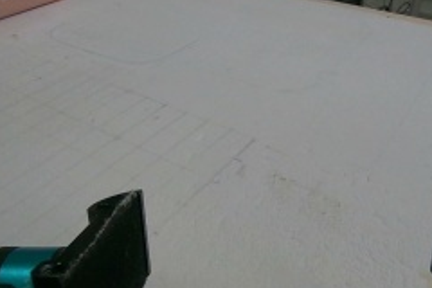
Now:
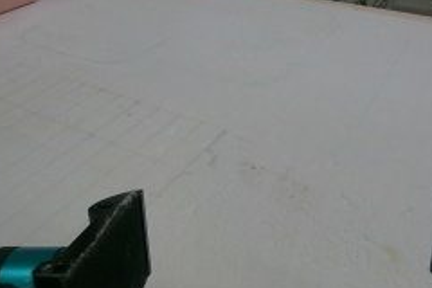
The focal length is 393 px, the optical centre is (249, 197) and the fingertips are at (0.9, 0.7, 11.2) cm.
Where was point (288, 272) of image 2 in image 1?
out of view
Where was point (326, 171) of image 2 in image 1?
[359, 187]
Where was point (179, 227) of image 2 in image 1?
[205, 239]
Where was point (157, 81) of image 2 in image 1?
[185, 85]
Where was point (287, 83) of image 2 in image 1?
[317, 92]
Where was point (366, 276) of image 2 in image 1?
out of view
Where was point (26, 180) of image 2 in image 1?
[51, 182]
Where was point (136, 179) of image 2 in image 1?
[162, 186]
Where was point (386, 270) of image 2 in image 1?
out of view
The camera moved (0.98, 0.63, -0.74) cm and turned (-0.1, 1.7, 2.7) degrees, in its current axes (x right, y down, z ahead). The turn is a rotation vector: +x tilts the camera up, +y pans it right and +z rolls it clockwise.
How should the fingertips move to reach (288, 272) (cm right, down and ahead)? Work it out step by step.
In image 1: out of view, so can't triangulate
Depth ≈ 18.3 cm
Right of the camera = (x - centre x) · depth / focal length = (288 - 249) · 18.3 / 393 = 1.8 cm
Down from the camera = (y - centre y) · depth / focal length = (272 - 197) · 18.3 / 393 = 3.5 cm
Offset = (right, down, depth) - fingertips = (1.8, 3.5, 18.3) - (0.9, 0.7, 11.2) = (0.9, 2.8, 7.1) cm
If I closed now, would that point be between the fingertips? no
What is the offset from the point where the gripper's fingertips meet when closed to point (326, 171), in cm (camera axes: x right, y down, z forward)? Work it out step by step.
In image 1: (359, 187)
Lens distortion: small
Corrected for the turn = (359, 187) rotated by (0.1, -1.7, -2.7) degrees = (346, 182)
Disparity in x = 346 - 326 = 20 px
Pixels from centre = 346 - 249 = 97 px
Depth = (focal length · move right - pixels from centre · move ahead) / disparity = (393 · 0.98 - 97 · (-0.74)) / 20 = (385.14 - (-71.78)) / 20 = 456.92 / 20 = 22.8 cm
Right of the camera = (x - centre x) · depth / focal length = (326 - 249) · 22.8 / 393 = 4.5 cm
Down from the camera = (y - centre y) · depth / focal length = (171 - 197) · 22.8 / 393 = -1.5 cm
Offset = (right, down, depth) - fingertips = (4.5, -1.5, 22.8) - (0.9, 0.7, 11.2) = (3.6, -2.2, 11.6) cm
If I closed now, would that point be between the fingertips? no
